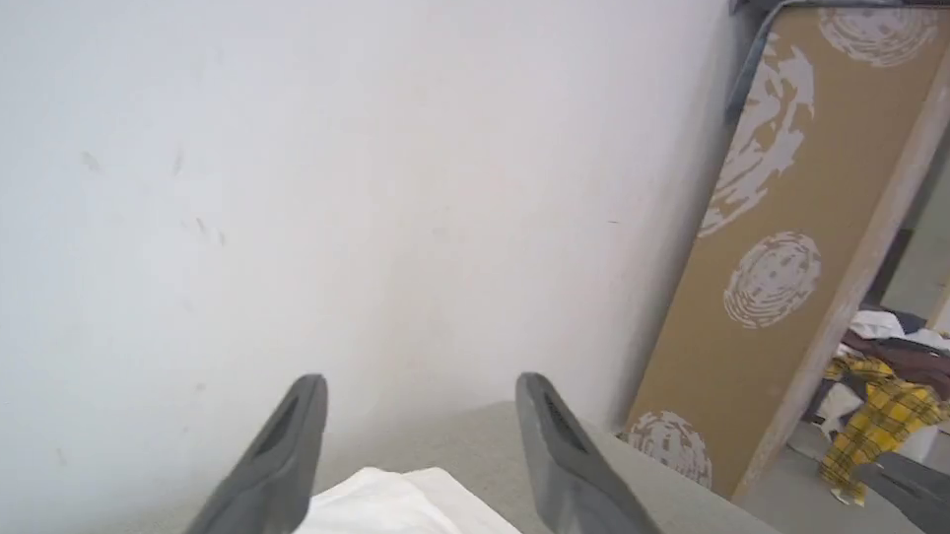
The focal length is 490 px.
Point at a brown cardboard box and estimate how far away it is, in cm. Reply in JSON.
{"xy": [856, 87], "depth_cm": 75.4}
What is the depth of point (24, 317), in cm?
38.0
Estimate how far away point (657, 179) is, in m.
0.896
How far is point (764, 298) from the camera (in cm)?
88.4
